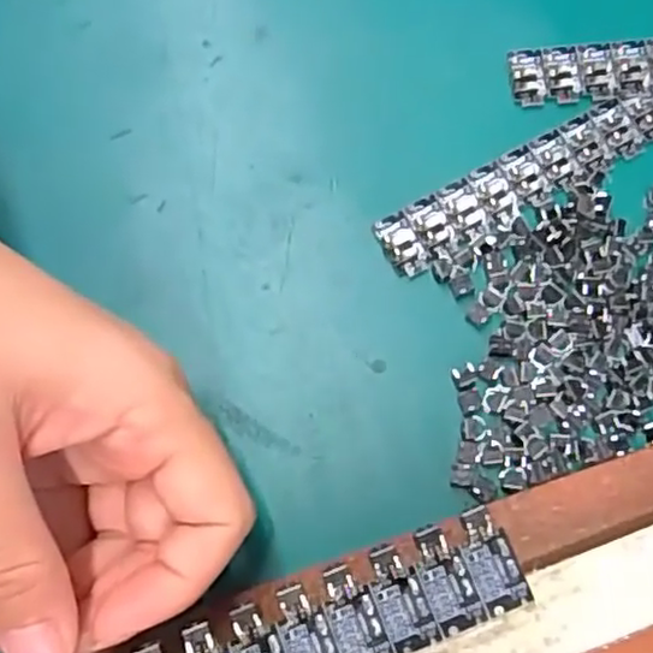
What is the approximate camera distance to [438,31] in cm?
25.1

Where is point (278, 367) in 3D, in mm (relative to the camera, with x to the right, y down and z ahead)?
(-13, 12, 228)

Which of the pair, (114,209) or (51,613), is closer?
(51,613)

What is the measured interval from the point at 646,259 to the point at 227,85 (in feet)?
0.451

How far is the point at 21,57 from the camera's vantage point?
254mm

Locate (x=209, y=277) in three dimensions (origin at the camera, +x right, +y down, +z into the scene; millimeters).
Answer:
(-34, -14, 236)

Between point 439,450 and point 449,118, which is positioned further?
point 449,118

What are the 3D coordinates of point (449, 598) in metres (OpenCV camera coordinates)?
(0.027, 0.061, 0.172)

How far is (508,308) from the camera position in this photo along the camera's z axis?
0.224 meters

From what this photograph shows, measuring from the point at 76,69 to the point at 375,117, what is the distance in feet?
0.304

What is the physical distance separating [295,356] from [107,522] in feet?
0.219

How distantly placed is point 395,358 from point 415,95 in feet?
0.274

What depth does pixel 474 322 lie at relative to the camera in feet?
0.740

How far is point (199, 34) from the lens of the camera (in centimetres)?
25.2

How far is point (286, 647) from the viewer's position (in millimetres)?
171

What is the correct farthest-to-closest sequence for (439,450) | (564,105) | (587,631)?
(564,105) > (439,450) > (587,631)

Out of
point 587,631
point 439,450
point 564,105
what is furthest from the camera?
point 564,105

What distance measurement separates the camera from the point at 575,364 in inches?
8.60

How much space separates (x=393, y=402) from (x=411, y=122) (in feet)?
0.287

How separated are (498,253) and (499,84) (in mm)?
56

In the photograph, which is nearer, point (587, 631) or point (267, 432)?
point (587, 631)

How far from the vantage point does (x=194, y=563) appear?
17.9cm

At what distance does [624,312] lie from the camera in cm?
22.2
